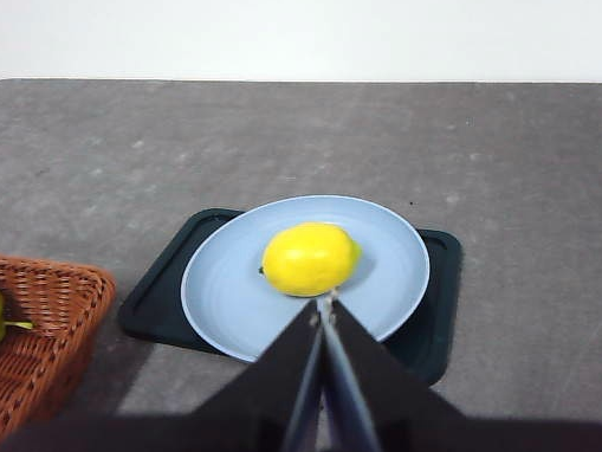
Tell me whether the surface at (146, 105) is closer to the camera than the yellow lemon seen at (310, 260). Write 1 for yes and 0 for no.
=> 0
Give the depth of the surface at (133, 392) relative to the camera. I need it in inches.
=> 16.0in.
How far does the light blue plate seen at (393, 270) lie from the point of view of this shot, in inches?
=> 17.8in.
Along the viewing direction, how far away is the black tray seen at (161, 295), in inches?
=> 18.8in.
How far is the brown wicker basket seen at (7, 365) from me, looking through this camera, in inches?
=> 17.0in.
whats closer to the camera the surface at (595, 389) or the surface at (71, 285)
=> The surface at (595, 389).
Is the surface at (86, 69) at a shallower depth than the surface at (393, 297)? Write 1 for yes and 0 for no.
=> 0
